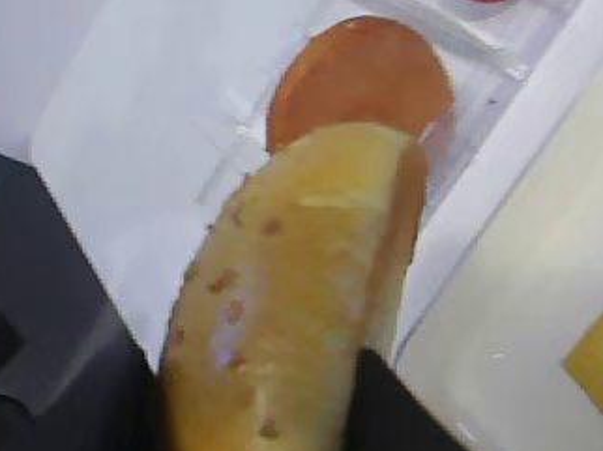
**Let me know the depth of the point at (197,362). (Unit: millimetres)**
108

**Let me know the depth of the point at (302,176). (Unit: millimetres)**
120

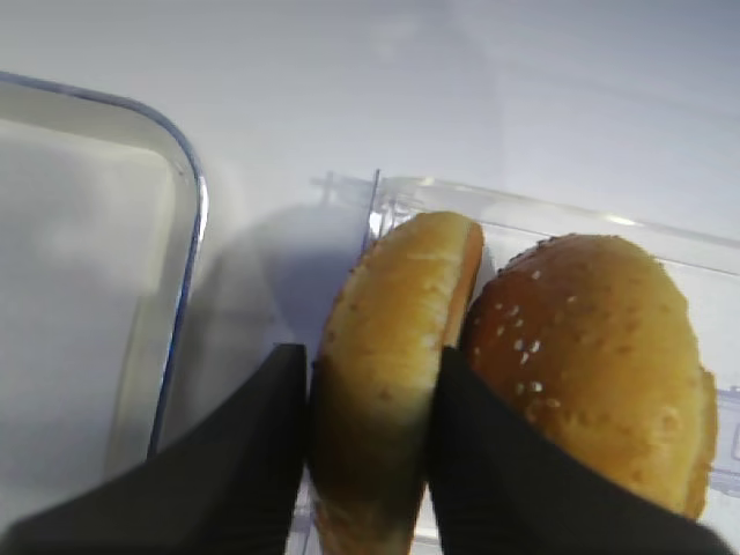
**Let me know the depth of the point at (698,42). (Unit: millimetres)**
208

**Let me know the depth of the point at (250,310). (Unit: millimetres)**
198

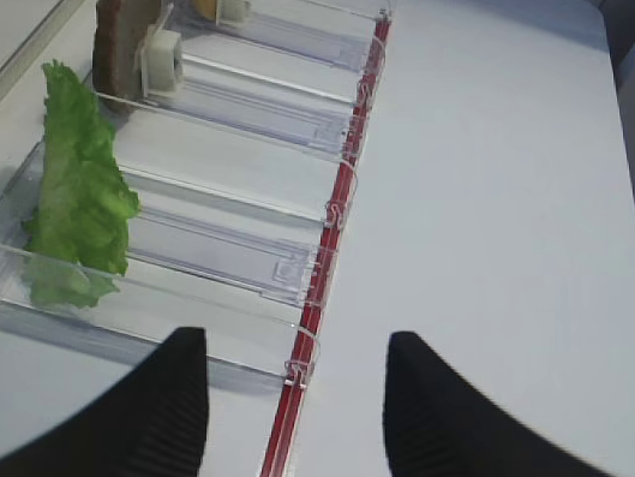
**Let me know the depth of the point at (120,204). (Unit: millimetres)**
249

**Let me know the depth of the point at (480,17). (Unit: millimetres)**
524

